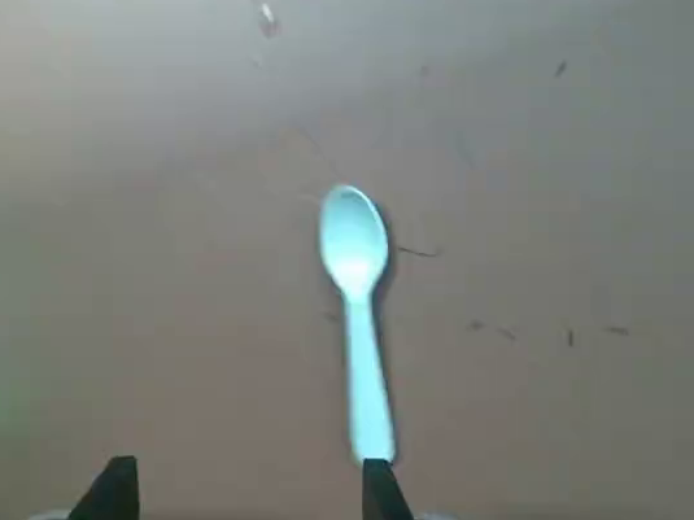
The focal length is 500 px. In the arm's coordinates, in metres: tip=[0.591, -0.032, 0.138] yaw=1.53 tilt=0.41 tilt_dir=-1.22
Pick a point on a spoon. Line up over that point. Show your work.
Spoon: at (358, 320)
Where the gripper would land: (356, 336)
Error right in the image ≈ 0.001 m
Error up in the image ≈ 0.009 m
Image right, in the arm's axes = (cos(yaw), sin(yaw)) = (cos(1.53), sin(1.53)) = (0.041, 0.999)
Image up, in the arm's axes = (-sin(yaw), cos(yaw)) = (-0.999, 0.041)
Move = error right · image right + error up · image up = 0.001 · (0.041, 0.999) + 0.009 · (-0.999, 0.041) = (-0.009, 0.001) m
Goal = tip + move = (0.591, -0.032) + (-0.009, 0.001) = (0.582, -0.031) m
Distance to move = √((-0.009)² + 0.001²) = 0.009 m
Lined up before moving (within 0.02 m)? 0.009 < 0.02, so yes
